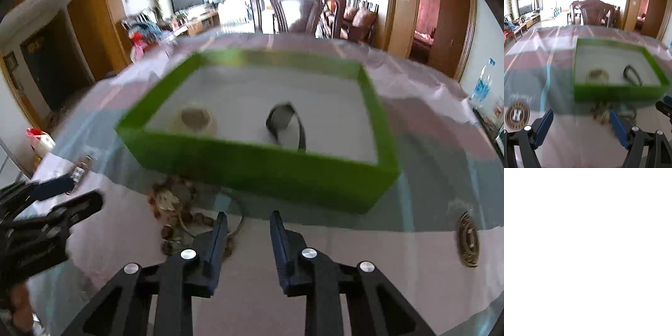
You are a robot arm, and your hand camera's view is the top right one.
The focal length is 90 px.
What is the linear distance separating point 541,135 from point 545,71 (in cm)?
24.3

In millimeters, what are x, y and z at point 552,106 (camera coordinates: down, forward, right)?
(54, 205, -84)

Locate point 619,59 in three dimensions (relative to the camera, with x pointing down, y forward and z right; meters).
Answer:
(-0.092, 0.337, 0.120)

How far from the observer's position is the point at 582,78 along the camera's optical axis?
10.51 inches

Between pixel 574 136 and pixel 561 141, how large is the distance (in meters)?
0.03

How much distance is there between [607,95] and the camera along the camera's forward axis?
198mm

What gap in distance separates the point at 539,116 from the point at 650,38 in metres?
0.98

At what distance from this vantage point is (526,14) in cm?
242.7

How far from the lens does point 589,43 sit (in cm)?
30.7

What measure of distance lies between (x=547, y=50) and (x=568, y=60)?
0.403 ft

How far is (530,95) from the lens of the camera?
218 millimetres

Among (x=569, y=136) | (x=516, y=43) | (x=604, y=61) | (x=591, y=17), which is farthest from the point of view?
(x=591, y=17)

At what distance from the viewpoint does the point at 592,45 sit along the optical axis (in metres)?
0.31

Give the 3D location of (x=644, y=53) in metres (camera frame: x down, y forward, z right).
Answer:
(-0.126, 0.318, 0.235)

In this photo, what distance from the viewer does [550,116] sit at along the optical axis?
0.10 metres

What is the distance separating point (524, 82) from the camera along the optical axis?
0.24m

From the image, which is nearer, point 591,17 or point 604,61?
point 604,61

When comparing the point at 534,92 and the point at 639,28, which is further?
the point at 639,28

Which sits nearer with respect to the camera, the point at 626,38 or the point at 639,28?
the point at 626,38

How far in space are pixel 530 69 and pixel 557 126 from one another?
0.22 meters

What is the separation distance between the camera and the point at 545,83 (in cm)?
24.5

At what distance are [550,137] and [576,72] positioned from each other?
0.19 meters

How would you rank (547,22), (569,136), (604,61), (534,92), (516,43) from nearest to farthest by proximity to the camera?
1. (569,136)
2. (534,92)
3. (604,61)
4. (516,43)
5. (547,22)
